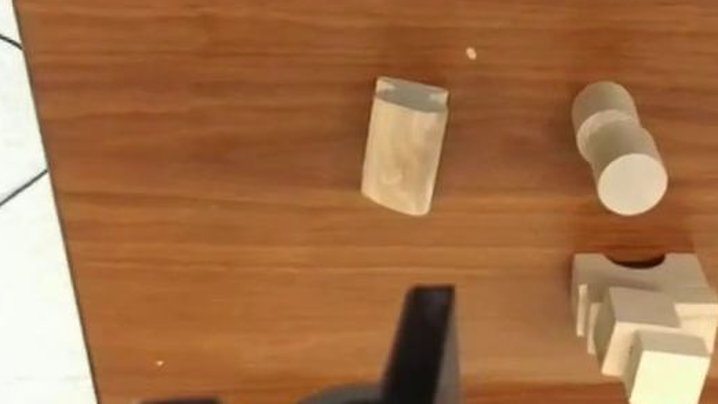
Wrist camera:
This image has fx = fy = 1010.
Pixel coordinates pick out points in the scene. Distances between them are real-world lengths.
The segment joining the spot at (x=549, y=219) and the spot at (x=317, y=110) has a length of 4.8 in.
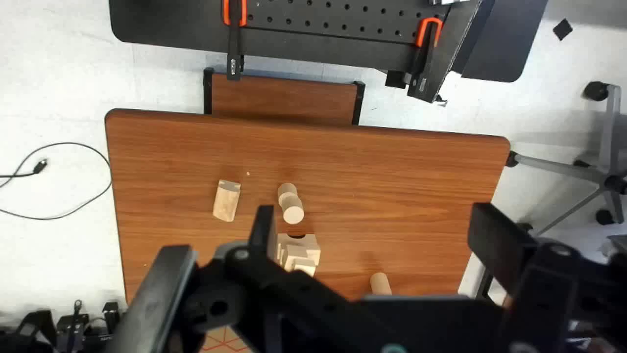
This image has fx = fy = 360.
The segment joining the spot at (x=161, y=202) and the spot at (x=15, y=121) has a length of 40.1 in.
